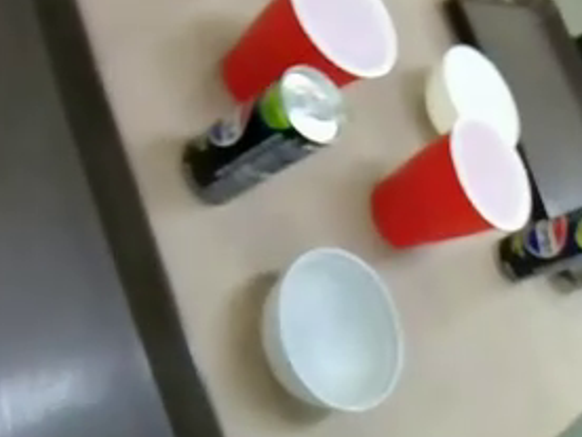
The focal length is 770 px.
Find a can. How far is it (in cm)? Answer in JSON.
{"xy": [287, 123], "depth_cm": 44.4}
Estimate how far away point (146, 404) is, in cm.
45.3
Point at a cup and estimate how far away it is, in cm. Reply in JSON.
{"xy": [323, 22], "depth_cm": 50.9}
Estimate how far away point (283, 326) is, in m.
0.481
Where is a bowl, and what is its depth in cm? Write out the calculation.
Location: (330, 317)
Edge pixels: (332, 250), (332, 408)
Size in the image = 408 - 250 = 158 px
Actual size ≈ 10.9 cm
Depth = focal length × actual size / size in the image = 770 × 10.9 / 158 = 53.1 cm
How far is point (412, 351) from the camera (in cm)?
63.1
